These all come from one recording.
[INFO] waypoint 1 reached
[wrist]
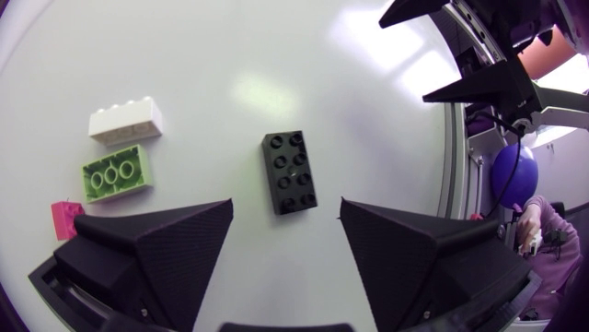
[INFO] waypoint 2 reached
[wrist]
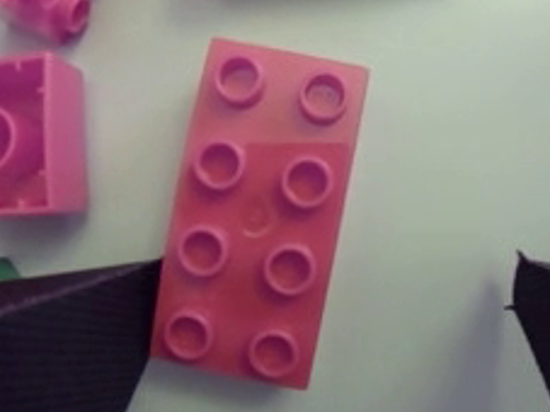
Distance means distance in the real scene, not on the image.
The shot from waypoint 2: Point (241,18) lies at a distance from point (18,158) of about 0.057 metres.
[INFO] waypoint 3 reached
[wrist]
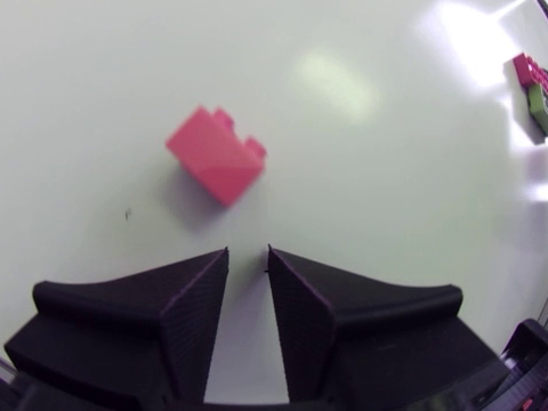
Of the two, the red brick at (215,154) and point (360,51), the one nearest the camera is the red brick at (215,154).
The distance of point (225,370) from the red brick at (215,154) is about 0.111 metres.
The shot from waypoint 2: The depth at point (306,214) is 0.098 metres.
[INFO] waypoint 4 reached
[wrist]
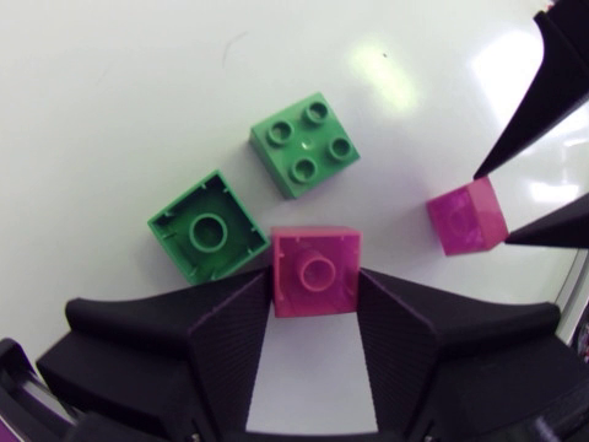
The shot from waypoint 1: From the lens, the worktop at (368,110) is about 0.223 metres away.
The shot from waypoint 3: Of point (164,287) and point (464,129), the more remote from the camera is point (464,129).
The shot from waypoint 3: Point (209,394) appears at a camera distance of 0.117 metres.
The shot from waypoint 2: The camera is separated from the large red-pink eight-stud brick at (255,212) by 0.098 metres.
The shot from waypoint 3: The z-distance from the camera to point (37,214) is 0.101 metres.
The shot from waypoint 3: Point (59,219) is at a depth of 0.104 metres.
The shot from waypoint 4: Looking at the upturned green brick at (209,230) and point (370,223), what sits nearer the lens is the upturned green brick at (209,230).
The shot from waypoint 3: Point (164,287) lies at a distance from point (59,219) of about 0.094 metres.
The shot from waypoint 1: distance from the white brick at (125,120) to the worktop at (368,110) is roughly 0.238 metres
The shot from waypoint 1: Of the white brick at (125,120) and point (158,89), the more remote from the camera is point (158,89).
